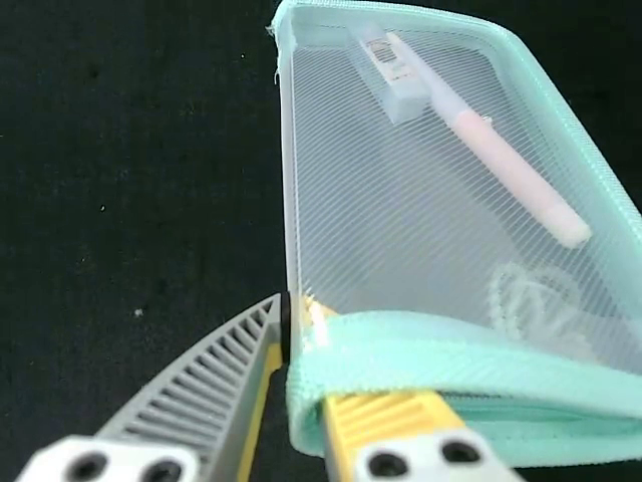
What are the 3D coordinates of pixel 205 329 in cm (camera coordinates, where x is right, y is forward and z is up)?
(-5.6, 24.3, -5.0)

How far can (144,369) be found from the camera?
240 millimetres

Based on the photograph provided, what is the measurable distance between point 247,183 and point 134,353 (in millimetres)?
108

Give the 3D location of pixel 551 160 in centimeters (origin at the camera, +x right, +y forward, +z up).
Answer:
(10.2, 19.5, 3.2)

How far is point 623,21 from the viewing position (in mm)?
246

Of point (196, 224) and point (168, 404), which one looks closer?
point (168, 404)

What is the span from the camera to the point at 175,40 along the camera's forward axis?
0.243 m

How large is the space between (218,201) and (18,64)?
0.128m

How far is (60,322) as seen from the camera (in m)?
0.242

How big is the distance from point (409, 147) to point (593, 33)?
140 millimetres

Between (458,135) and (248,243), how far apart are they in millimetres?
118

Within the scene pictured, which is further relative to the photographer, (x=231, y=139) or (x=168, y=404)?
(x=231, y=139)

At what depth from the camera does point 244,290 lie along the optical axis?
24.4cm

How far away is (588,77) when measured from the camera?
246mm

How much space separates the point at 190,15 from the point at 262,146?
78 mm

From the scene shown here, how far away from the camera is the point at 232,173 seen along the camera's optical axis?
0.244 m

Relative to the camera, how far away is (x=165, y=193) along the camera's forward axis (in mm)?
244

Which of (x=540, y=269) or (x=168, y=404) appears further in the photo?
(x=540, y=269)

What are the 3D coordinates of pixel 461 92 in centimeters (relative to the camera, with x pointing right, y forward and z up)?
(6.9, 20.9, 6.5)

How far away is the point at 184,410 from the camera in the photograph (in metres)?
0.086

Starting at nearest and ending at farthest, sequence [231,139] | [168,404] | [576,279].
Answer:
[168,404]
[576,279]
[231,139]

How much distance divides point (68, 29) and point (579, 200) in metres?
0.261

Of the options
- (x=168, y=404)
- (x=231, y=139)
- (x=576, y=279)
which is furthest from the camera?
(x=231, y=139)
